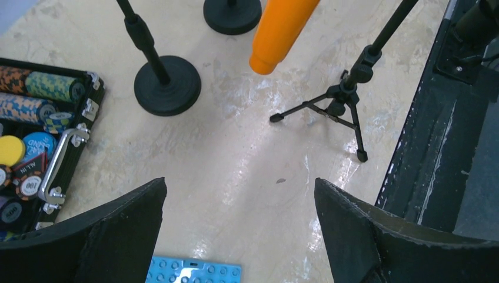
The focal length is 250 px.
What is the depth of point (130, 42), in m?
0.46
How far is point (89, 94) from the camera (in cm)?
38.4
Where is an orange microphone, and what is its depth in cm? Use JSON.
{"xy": [286, 15], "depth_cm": 17.1}
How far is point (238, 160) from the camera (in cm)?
39.4
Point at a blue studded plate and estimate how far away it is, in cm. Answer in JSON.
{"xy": [170, 270], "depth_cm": 32.8}
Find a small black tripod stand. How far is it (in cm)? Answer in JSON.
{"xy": [342, 91], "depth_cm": 32.1}
